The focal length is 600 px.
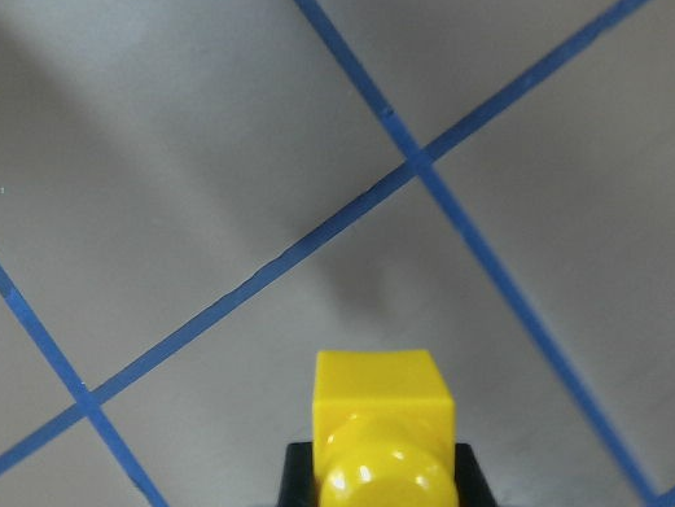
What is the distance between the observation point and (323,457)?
5.04 inches

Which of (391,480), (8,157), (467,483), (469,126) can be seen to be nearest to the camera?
(391,480)

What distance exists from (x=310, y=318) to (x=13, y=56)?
21.6 centimetres

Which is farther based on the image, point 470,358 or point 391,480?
point 470,358

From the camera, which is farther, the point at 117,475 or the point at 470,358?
the point at 117,475

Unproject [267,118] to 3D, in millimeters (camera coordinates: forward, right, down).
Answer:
(320, -37, -72)

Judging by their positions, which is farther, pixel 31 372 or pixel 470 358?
pixel 31 372

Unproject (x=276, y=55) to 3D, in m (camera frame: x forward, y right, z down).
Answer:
(0.317, -0.032, -0.104)

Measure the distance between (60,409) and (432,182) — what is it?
9.56 inches

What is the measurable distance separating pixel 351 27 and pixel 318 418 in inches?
9.41

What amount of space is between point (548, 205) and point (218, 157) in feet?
0.576

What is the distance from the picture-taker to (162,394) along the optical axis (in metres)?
0.334

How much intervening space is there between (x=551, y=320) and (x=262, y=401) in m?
0.161

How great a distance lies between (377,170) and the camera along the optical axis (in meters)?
0.317

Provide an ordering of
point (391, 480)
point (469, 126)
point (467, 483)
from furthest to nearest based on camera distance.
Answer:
1. point (469, 126)
2. point (467, 483)
3. point (391, 480)

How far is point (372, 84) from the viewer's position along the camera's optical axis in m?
0.314

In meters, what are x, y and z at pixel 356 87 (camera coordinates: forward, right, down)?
(0.315, 0.010, -0.087)

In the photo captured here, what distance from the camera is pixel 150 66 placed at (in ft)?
1.060

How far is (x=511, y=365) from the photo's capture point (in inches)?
12.48

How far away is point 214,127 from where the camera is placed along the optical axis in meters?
0.323

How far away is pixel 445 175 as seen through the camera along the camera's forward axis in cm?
31.4

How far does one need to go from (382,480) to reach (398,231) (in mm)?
214

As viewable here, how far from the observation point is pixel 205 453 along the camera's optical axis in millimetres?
334
